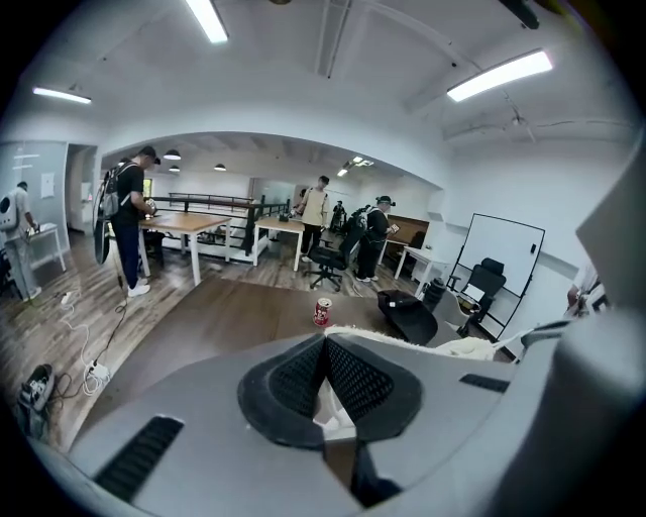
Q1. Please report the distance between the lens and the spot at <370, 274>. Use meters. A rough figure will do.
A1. Approximately 2.78 m.

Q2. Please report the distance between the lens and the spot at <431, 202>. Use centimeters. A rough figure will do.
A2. Approximately 276 cm.

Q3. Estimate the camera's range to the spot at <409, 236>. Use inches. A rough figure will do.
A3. Approximately 146 in.

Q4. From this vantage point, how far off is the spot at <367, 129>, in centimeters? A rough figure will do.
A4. Approximately 197 cm.

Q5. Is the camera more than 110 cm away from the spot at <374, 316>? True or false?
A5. False.

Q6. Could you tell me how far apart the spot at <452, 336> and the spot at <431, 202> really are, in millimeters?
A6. Approximately 3222 mm.

